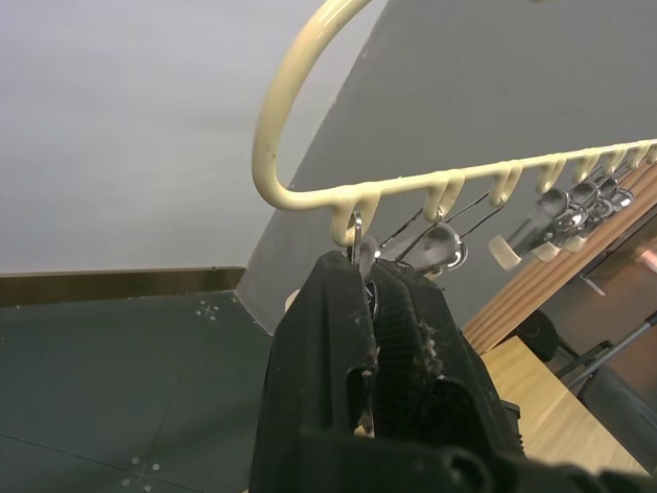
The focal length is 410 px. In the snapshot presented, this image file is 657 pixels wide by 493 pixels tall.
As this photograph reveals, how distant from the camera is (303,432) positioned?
0.178 ft

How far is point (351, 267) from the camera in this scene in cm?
8.1

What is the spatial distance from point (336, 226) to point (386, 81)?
0.803 m

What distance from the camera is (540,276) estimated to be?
699mm

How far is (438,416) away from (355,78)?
2.887 ft

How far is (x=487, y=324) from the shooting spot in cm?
76.9

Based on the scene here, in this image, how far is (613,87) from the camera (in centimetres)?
58.9

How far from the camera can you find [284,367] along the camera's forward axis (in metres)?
0.065

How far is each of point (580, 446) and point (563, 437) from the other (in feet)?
0.079

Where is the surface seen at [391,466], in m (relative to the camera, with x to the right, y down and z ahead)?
(0.008, 0.028, 0.052)

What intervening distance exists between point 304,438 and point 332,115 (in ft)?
3.008

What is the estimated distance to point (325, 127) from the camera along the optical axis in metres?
0.936

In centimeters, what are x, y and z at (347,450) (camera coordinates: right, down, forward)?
(0.2, 2.6, 5.2)

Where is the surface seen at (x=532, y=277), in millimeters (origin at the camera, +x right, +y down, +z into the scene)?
(356, 54, 707)

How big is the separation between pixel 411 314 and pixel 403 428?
19 millimetres

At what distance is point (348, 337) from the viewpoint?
0.065 meters

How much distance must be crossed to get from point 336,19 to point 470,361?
2.41 inches

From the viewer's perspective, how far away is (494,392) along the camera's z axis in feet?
0.215
